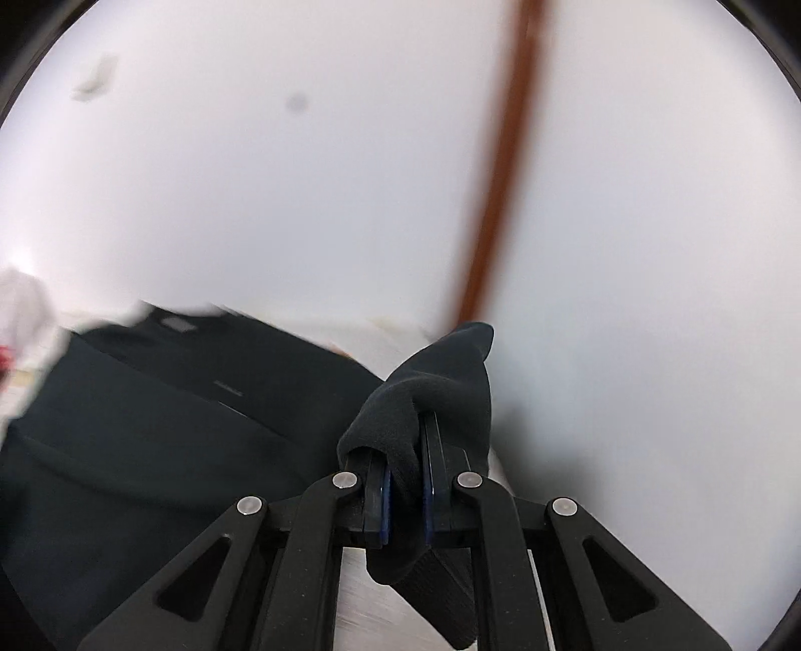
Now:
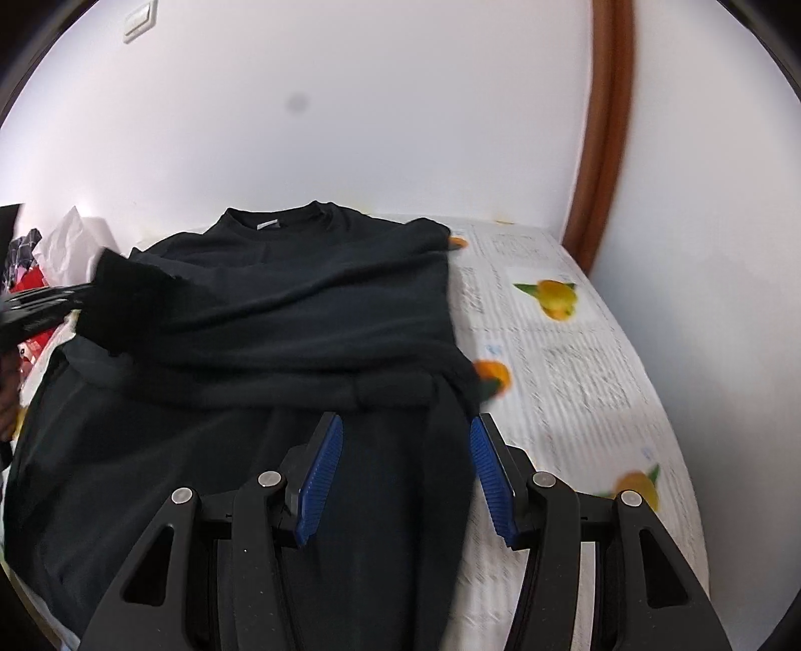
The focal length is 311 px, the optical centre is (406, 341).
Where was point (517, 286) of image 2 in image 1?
hidden
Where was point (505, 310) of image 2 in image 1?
hidden
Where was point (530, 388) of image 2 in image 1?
hidden
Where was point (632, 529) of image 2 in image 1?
on the gripper
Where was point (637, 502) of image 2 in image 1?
on the gripper
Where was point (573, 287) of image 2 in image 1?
hidden
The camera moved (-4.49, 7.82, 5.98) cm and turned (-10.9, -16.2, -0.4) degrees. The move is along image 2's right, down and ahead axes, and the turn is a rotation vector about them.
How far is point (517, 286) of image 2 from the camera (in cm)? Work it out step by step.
In image 1: hidden, so can't triangulate
Depth by eye ≈ 33.8 cm
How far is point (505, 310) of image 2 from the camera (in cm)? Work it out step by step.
In image 1: hidden, so can't triangulate
Depth by eye ≈ 30.6 cm
